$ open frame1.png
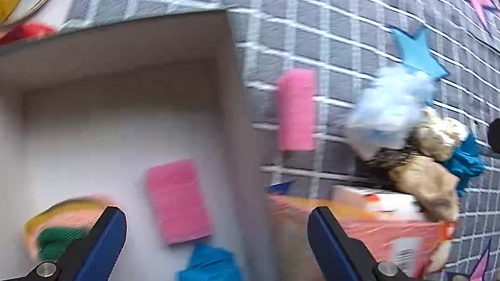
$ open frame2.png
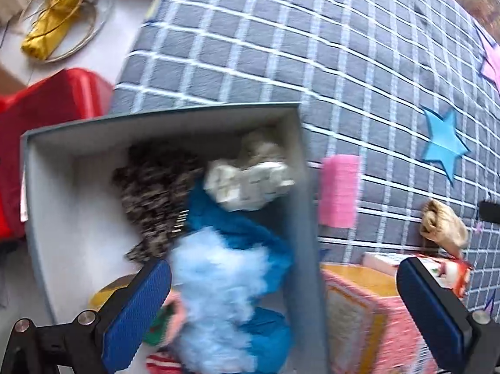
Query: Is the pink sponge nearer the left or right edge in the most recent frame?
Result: Right
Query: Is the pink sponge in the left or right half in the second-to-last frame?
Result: Left
